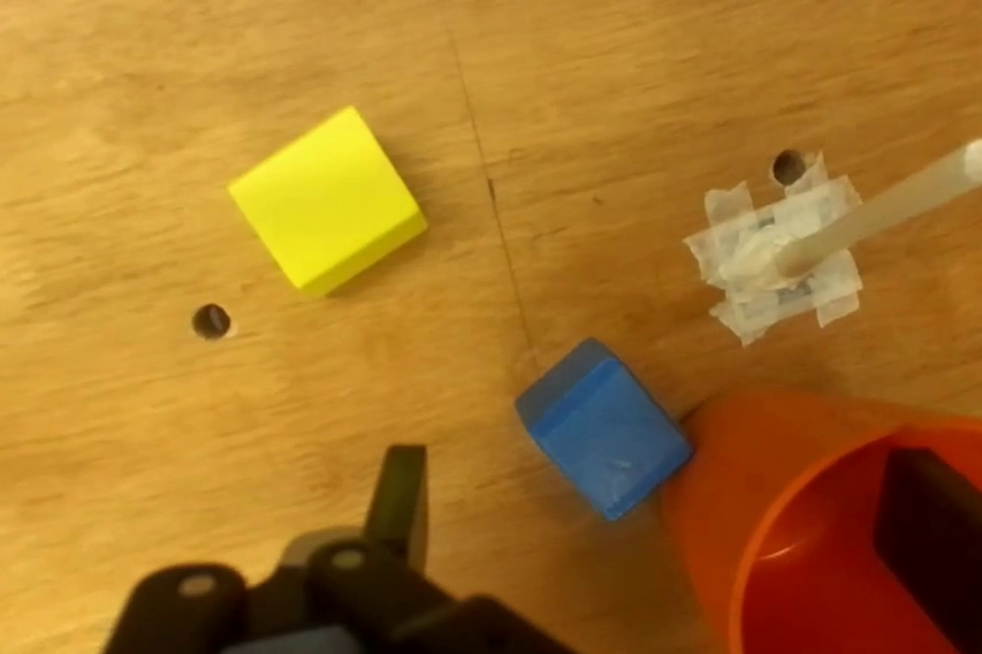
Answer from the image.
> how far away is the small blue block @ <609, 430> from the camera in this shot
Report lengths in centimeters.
20.5 centimeters
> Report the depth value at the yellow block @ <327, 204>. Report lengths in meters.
0.190 meters
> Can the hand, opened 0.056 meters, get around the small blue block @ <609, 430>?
yes
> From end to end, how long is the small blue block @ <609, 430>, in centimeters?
4.0 centimeters
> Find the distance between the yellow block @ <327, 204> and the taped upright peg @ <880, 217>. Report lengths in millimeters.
116 millimeters
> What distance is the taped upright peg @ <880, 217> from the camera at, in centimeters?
16.7 centimeters
